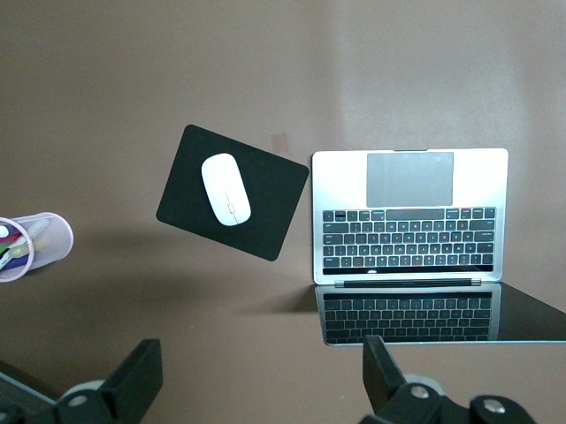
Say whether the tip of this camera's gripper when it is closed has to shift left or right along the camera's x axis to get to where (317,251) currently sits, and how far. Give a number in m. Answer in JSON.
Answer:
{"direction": "right", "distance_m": 0.060}

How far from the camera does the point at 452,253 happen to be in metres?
0.542

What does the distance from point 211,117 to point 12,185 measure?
343mm

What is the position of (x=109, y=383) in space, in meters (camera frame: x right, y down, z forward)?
(-0.060, 0.057, 0.115)

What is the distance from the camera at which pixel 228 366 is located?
576 mm

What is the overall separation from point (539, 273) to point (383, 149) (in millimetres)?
325

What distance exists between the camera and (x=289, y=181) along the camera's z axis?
53.9 centimetres

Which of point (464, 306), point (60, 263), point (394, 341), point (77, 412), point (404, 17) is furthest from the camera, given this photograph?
point (60, 263)

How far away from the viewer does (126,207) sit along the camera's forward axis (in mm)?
549

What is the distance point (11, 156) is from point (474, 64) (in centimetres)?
73.7

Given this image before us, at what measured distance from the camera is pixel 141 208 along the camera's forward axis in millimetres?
549

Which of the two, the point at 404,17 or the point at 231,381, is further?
the point at 231,381

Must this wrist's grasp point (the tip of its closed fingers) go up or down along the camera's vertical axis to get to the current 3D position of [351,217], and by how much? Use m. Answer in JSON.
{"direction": "up", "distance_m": 0.059}

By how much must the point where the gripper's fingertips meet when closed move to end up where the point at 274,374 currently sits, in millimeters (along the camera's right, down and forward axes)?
(-9, 205, 412)

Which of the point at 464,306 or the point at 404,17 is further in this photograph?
the point at 404,17

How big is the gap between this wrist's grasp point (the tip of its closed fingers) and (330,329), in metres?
0.246

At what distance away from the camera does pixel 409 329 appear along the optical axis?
0.389 meters

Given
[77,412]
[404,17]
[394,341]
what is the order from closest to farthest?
[77,412], [394,341], [404,17]

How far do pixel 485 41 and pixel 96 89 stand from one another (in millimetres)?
599

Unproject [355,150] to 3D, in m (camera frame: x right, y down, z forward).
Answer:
(0.109, -0.102, 0.533)

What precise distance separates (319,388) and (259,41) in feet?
1.869

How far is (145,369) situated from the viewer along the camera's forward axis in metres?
0.133

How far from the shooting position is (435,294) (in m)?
0.498

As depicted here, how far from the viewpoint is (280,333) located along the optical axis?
56.8 cm

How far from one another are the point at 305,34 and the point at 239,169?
22.7 centimetres

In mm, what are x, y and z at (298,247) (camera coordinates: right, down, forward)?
(20, 51, 552)

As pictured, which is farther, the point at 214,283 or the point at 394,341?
the point at 214,283
